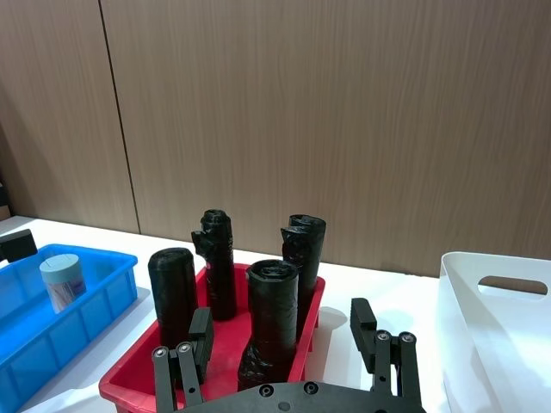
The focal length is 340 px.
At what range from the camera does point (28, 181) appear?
82.6 centimetres

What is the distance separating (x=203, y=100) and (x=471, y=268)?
50.2cm

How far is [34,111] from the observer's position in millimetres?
740

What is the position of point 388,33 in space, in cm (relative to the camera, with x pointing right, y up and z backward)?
(16.5, 25.0, -48.4)

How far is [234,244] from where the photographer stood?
2.312 feet

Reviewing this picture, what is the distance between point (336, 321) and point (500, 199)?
1.029 ft

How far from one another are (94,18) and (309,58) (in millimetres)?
412

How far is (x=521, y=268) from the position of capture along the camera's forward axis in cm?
42.3

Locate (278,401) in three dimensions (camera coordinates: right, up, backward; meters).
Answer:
(0.001, -0.059, -0.102)

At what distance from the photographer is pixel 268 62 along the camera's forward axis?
552mm

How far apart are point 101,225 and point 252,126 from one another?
46.8 centimetres

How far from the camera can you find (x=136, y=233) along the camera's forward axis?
2.559 ft

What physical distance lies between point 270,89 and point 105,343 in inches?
17.98

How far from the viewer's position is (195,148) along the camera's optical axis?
652 millimetres

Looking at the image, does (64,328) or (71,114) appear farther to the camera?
(71,114)

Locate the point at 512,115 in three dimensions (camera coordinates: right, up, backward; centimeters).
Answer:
(33.5, 12.8, -47.1)

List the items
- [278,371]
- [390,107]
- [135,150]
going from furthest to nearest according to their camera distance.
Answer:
[135,150] > [390,107] > [278,371]

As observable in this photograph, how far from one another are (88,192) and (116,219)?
91 mm

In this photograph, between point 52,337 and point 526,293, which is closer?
point 52,337

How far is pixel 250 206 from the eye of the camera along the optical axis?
2.168ft

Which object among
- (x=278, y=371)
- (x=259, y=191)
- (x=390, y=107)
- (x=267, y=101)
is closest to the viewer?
(x=278, y=371)

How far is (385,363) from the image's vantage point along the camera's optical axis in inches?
4.81

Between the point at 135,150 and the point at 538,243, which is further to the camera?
the point at 135,150
